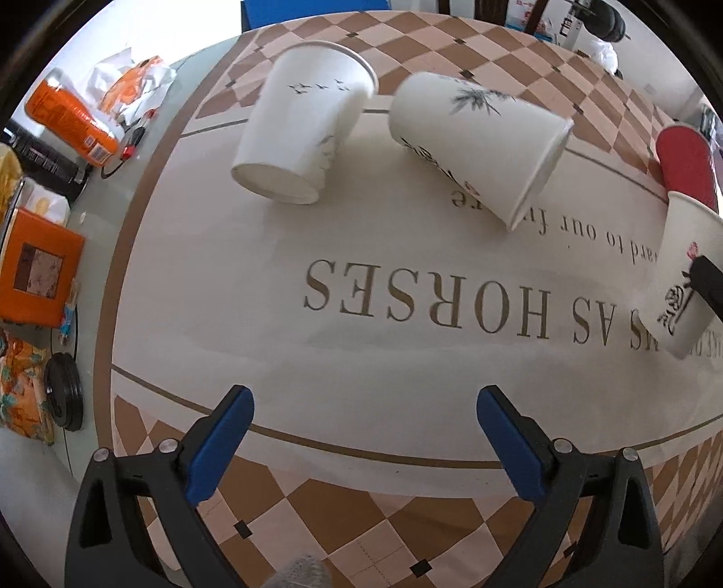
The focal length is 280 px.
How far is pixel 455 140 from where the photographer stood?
10.8cm

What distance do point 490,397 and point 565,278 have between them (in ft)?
0.322

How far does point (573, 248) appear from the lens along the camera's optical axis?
139 mm

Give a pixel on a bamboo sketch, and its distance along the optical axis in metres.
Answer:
(473, 99), 0.096 metres

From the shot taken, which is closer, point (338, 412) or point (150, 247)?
point (338, 412)

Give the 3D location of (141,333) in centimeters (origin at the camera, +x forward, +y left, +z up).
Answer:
(16.1, 17.0, -2.0)

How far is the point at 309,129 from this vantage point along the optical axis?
0.373ft

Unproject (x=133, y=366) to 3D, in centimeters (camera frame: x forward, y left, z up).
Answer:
(15.8, 18.0, -4.7)

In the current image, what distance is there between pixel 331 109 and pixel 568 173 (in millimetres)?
172

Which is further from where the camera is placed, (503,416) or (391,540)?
(391,540)

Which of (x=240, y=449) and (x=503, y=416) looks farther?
(x=240, y=449)

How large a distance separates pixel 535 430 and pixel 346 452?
0.098 metres

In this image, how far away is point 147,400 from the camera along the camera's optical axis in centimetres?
15.2

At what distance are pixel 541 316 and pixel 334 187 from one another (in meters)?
0.147

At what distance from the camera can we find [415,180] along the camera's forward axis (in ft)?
0.515

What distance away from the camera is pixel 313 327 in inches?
5.83

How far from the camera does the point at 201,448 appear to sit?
0.216 feet

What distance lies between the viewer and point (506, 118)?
89mm
